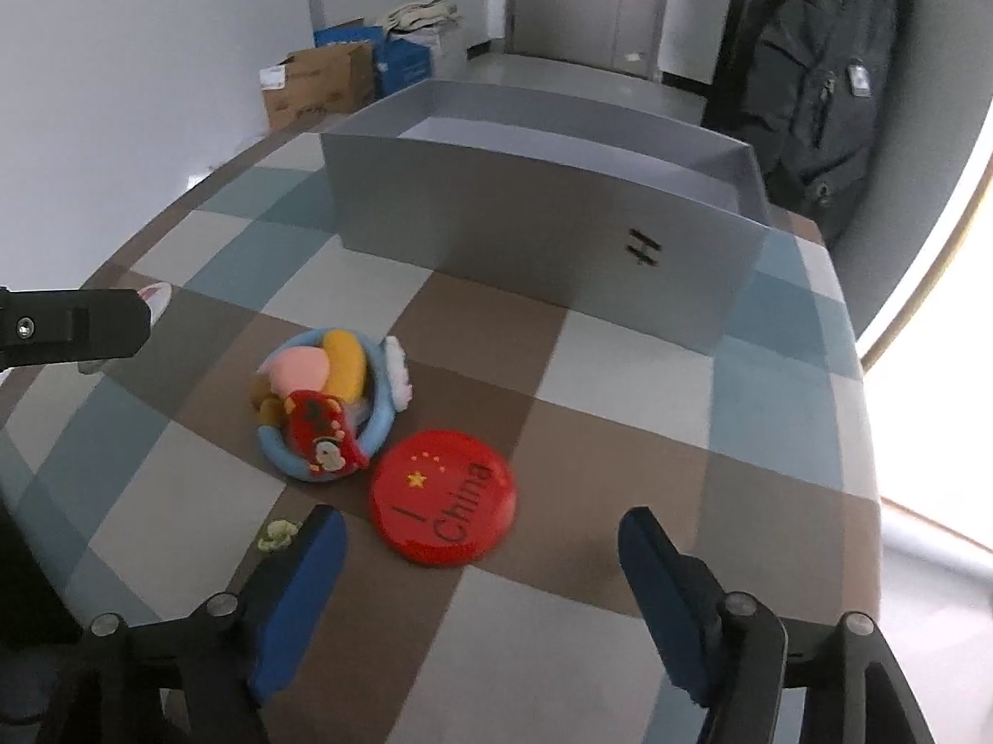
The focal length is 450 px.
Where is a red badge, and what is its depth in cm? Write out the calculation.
Location: (443, 490)
Edge pixels: (371, 498), (515, 498)
Size in the image = 515 - 371 = 144 px
Physical size: about 4.2 cm
Depth = focal length * physical size / size in the image = 450 * 4.2 / 144 = 13.1 cm
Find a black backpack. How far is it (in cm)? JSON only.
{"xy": [799, 89], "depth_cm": 26.6}
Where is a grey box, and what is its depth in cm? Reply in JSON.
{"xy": [524, 191], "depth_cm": 14.6}
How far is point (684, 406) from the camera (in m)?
0.152
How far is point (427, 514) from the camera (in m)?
0.122
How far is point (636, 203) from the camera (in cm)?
13.3
